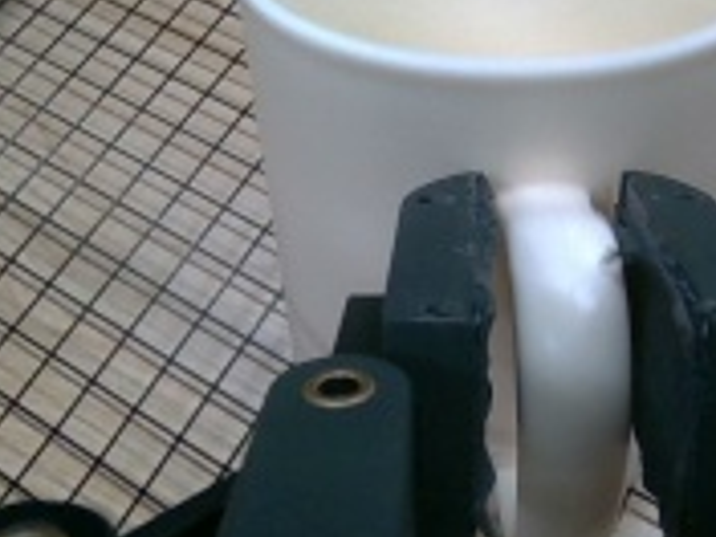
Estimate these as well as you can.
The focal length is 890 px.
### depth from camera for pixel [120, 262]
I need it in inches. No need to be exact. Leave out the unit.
9

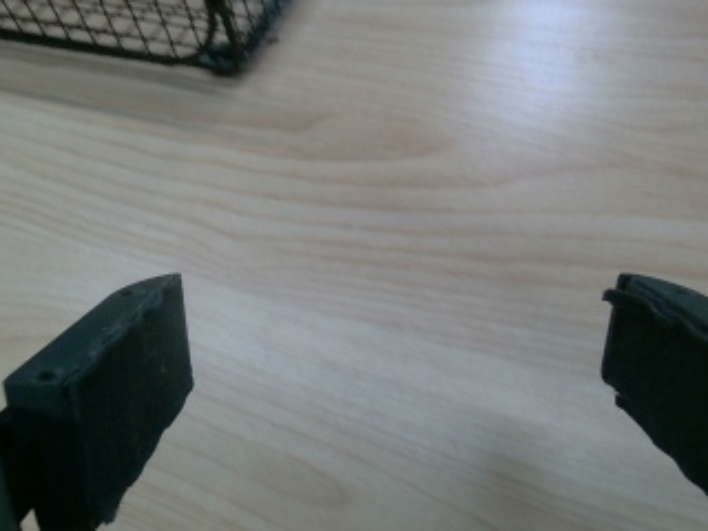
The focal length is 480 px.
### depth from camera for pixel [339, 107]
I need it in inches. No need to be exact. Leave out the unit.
8

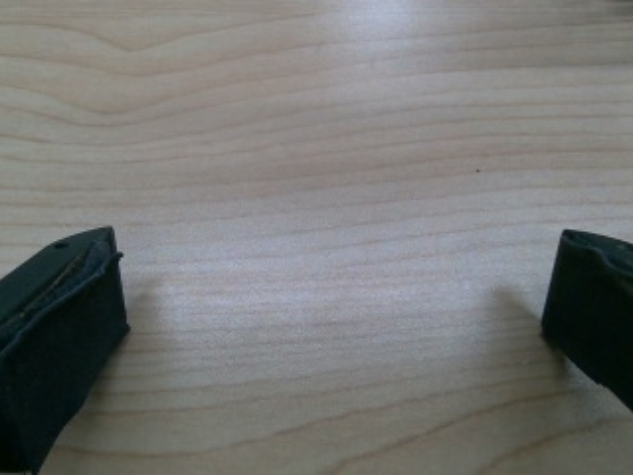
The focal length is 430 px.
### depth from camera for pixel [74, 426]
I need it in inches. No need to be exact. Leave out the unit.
3

